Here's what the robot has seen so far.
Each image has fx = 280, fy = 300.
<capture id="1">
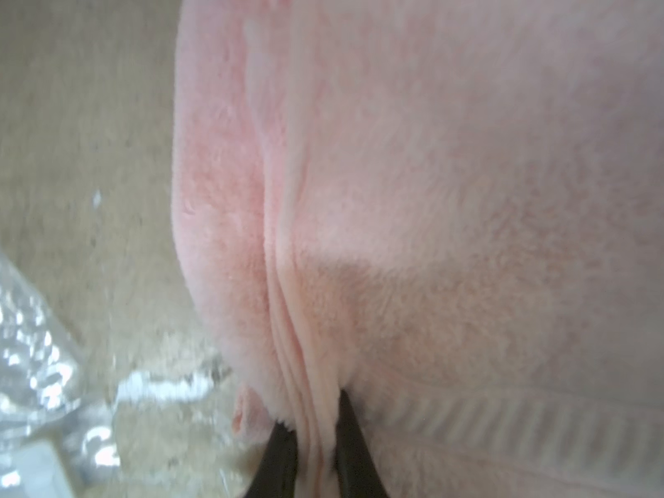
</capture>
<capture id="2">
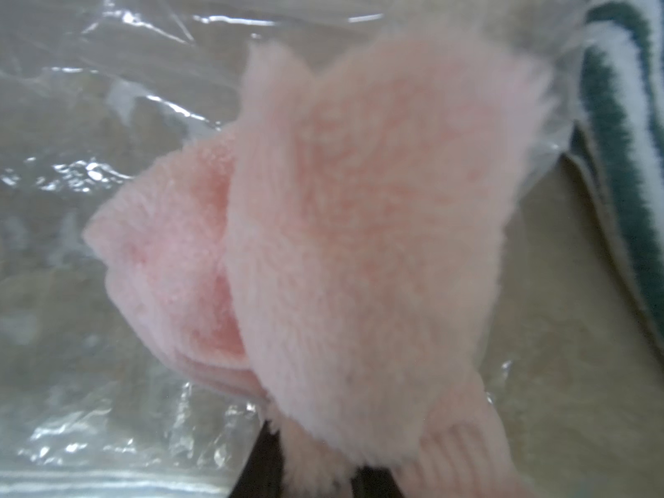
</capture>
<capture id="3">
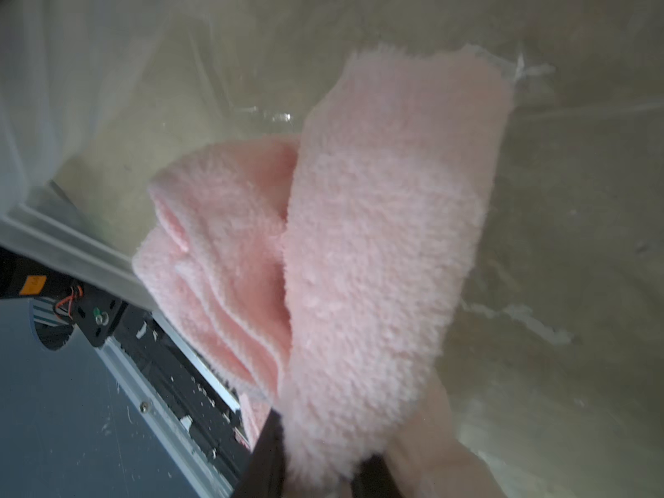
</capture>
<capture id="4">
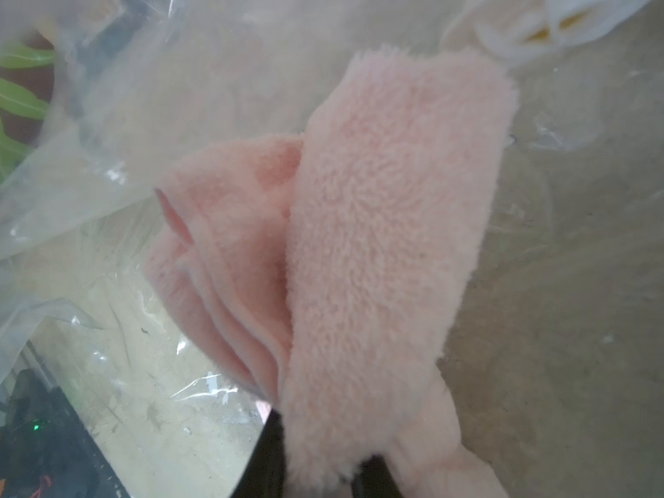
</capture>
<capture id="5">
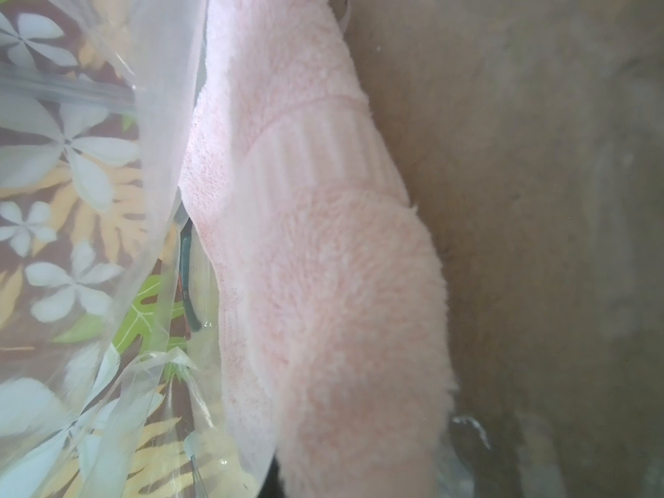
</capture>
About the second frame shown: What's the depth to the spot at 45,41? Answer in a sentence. The spot at 45,41 appears at a camera distance of 0.095 m.
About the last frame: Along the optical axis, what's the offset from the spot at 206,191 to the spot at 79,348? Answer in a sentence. The range offset of the spot at 79,348 beyond the spot at 206,191 is 0.326 m.
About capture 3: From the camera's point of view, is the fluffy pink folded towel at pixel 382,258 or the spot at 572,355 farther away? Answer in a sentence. Between the spot at 572,355 and the fluffy pink folded towel at pixel 382,258, the object deeper in the scene is the spot at 572,355.
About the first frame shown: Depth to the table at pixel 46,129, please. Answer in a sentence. The distance between the lens and the table at pixel 46,129 is 0.089 m.
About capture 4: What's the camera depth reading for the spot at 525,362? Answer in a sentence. In camera coordinates, the spot at 525,362 has a depth of 0.129 m.
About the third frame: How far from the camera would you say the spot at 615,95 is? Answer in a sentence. By my estimate, the spot at 615,95 is 0.182 m from the camera.
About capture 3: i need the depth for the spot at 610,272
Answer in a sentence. The z-distance from the camera to the spot at 610,272 is 0.177 m.
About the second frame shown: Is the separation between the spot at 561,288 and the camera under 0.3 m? Yes
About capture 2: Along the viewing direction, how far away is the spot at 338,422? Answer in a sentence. The camera is separated from the spot at 338,422 by 0.061 m.
